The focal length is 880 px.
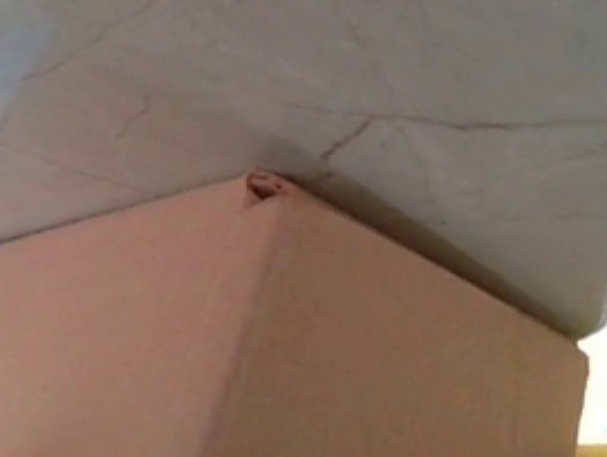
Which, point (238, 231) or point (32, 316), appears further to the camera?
point (32, 316)

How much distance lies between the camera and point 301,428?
0.070m

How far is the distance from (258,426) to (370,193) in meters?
0.021

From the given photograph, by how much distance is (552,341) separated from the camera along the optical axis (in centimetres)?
8.8

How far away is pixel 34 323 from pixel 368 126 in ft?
0.201

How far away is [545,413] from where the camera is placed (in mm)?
87

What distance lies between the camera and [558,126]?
0.055 metres

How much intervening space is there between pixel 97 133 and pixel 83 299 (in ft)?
0.075

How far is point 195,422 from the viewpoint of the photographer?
66 millimetres

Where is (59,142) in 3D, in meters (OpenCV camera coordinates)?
(-0.025, -0.009, 0.088)

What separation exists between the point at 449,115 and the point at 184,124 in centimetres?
2.5

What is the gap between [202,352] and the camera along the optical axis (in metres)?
0.069

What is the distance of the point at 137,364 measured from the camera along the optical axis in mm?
78

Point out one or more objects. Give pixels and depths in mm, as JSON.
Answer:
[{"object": "box", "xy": [238, 431], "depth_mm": 66}]

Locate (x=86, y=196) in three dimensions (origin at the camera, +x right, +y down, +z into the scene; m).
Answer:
(-0.026, -0.004, 0.102)

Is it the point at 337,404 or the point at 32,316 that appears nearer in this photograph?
the point at 337,404

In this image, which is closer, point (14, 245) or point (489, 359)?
point (489, 359)

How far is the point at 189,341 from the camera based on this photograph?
2.84 inches
